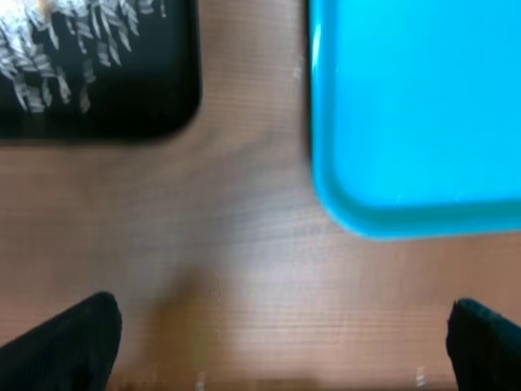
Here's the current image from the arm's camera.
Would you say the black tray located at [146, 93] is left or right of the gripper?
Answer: Left
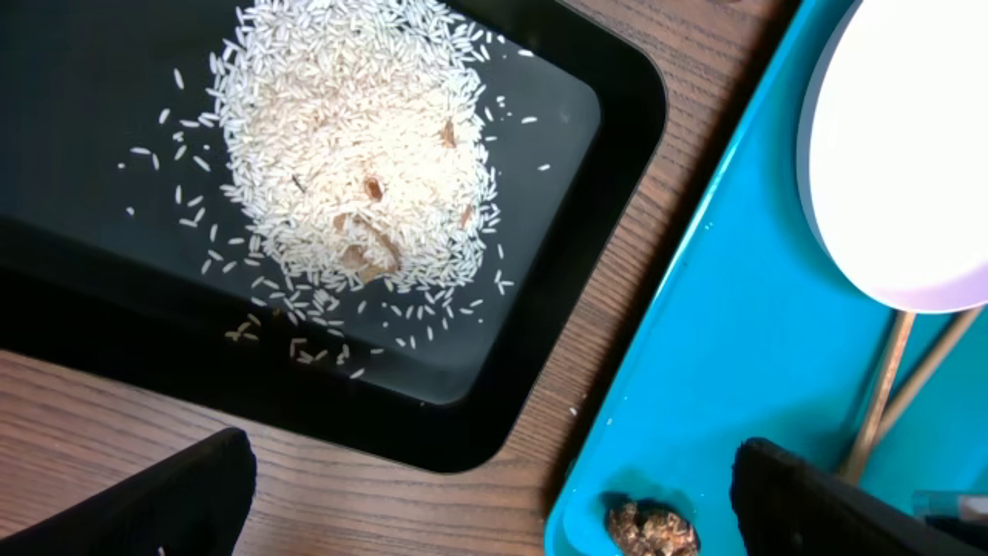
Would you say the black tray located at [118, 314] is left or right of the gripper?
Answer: Left
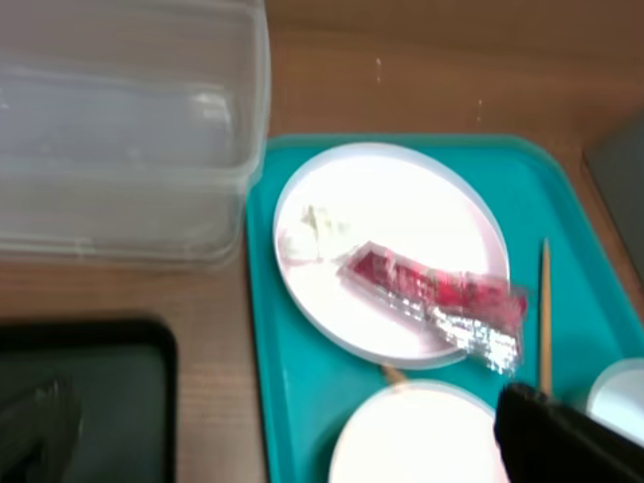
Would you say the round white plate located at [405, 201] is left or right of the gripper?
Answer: Right
